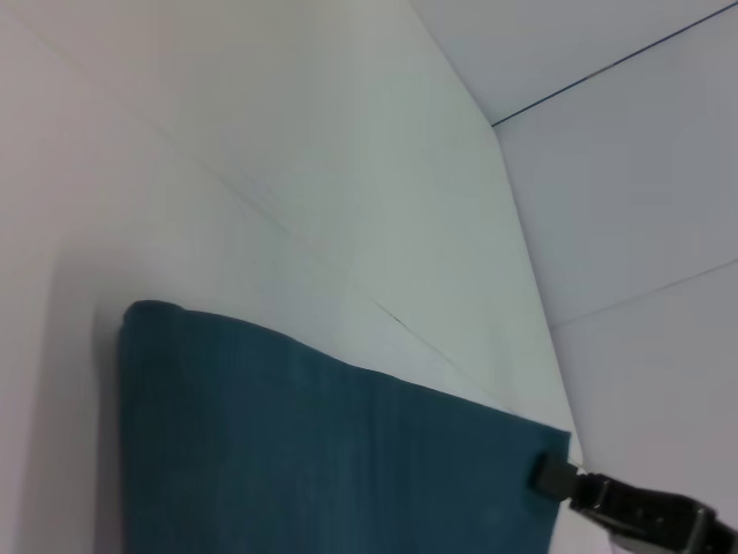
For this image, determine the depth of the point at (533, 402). About 30.3 inches
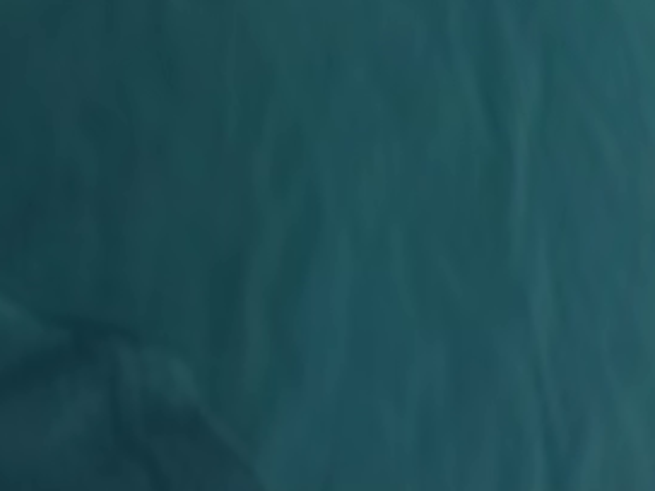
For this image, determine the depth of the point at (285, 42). About 13.7 inches
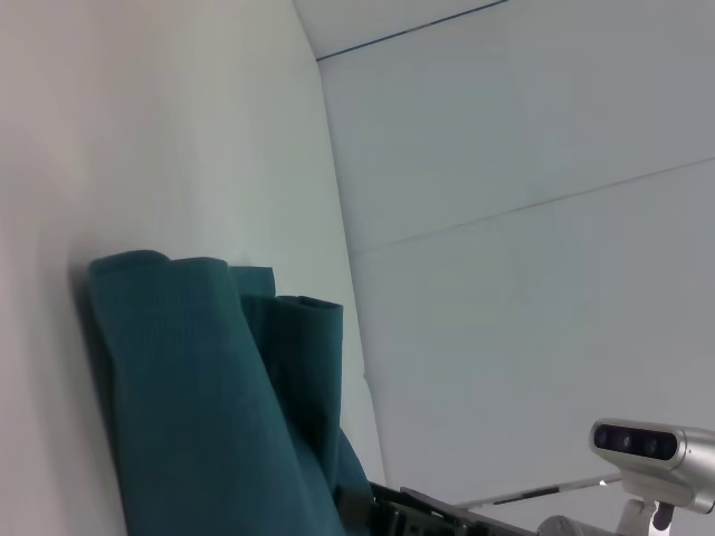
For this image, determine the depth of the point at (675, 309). About 32.2 inches
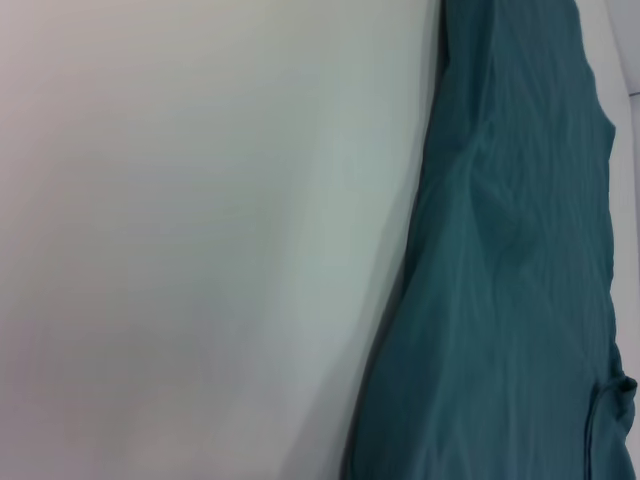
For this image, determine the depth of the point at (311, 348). About 8.0 inches
